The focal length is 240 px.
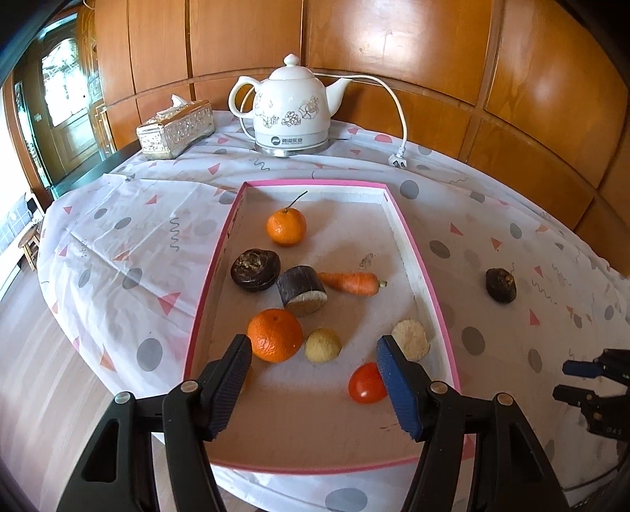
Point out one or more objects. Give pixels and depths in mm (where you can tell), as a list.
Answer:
- pink-rimmed tray (406, 238): 235 mm
- carrot (349, 282): 208 mm
- red tomato (366, 384): 144 mm
- white electric kettle (293, 106): 335 mm
- tissue box (175, 128): 395 mm
- dark water chestnut (255, 270)

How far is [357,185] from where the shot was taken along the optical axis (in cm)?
29.5

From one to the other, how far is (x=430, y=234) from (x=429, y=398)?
0.849 ft

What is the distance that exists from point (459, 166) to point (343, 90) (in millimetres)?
279

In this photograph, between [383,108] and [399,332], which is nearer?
[399,332]

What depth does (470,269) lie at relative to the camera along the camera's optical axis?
0.823 ft

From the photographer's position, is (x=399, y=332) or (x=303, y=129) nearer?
(x=399, y=332)

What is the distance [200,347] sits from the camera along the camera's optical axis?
0.533 ft

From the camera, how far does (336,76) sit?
1.279ft

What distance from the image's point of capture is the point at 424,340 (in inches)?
6.44

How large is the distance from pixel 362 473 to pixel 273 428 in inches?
2.87

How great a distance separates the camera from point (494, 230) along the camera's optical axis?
12.35 inches

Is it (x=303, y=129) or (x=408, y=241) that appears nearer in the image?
(x=408, y=241)

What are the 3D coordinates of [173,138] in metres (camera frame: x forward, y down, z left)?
(0.404, -0.297, 0.307)

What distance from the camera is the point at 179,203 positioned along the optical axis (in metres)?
0.309

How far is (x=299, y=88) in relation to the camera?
0.321 metres

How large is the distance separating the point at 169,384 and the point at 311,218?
9.10 inches

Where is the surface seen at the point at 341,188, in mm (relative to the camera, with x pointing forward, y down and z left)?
(298, -110, -36)
